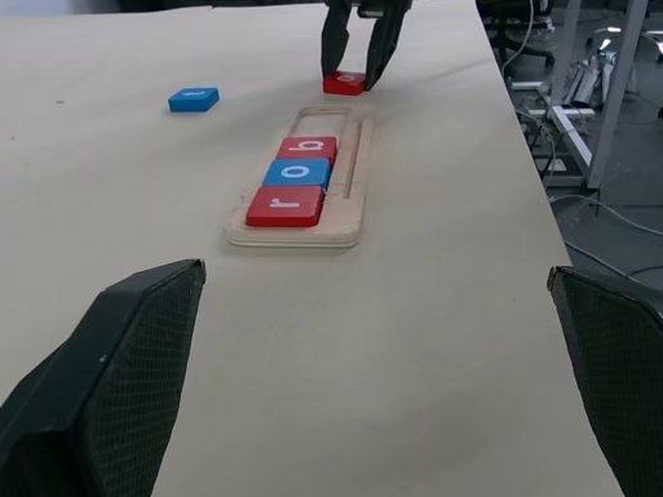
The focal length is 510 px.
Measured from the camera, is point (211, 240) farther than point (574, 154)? No
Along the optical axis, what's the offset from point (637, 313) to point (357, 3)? 310 mm
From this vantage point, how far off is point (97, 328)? 67 mm
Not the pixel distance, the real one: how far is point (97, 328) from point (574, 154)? 1803 mm
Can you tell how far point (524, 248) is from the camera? 216 mm
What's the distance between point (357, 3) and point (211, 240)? 246 mm
